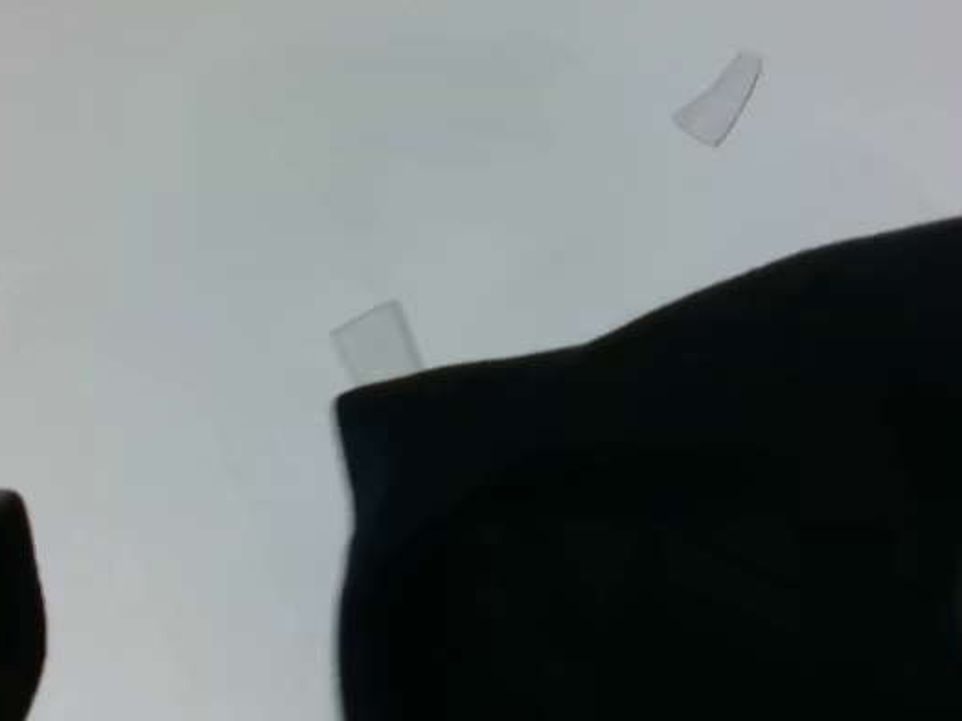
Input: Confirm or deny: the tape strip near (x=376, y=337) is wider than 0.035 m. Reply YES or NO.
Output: NO
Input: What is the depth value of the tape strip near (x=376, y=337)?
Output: 10.1 in
